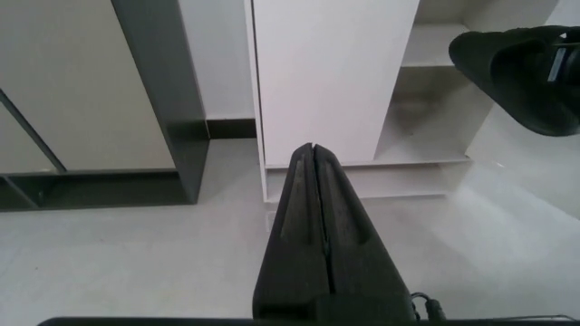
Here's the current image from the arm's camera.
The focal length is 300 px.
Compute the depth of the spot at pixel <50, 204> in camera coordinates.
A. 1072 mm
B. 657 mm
B
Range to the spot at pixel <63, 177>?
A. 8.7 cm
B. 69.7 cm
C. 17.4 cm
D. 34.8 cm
B
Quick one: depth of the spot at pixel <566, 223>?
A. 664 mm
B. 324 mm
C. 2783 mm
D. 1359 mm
A
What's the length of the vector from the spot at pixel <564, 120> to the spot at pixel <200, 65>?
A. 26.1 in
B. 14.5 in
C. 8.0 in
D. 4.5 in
A
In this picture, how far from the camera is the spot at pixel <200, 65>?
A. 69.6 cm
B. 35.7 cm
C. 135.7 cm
A
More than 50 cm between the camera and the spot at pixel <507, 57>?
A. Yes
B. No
B
